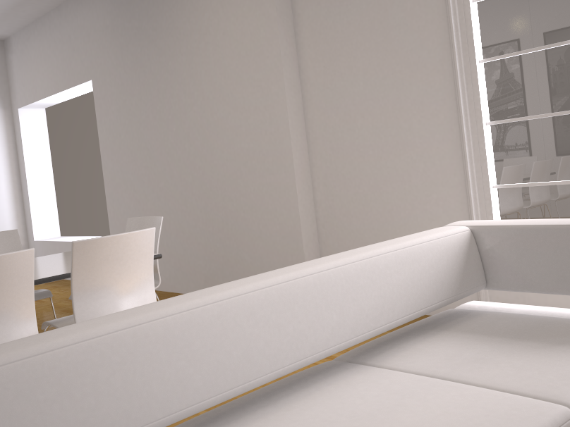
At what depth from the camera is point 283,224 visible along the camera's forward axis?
5.22 m

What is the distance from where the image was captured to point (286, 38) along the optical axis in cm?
502

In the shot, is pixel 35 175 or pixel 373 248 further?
pixel 35 175

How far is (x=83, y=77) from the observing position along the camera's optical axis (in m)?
7.43

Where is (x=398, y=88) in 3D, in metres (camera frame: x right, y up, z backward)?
(0.81, 0.90, -4.43)

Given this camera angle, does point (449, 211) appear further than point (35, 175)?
No

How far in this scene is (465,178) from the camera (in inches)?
163

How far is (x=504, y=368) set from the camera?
182cm

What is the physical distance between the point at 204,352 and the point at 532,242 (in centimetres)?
138

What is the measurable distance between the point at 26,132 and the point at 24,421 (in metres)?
8.59

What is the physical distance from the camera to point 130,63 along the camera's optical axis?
21.7 feet

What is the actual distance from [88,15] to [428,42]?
14.9 ft

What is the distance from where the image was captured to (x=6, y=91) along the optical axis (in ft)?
29.8

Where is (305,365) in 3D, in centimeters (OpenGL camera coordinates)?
(6, -43, -180)

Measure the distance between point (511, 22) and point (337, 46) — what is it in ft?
4.55

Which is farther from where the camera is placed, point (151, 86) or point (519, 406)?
point (151, 86)

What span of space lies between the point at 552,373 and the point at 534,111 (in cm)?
245

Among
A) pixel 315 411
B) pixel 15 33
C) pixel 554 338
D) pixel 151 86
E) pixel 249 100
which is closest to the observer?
pixel 315 411

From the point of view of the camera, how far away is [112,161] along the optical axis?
23.5 feet

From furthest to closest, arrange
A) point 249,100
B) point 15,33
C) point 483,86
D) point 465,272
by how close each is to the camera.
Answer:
point 15,33, point 249,100, point 483,86, point 465,272

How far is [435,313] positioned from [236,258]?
1989 millimetres

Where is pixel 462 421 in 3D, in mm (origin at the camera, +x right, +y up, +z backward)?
(416, -488, -1501)

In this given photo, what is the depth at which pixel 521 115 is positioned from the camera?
386 cm
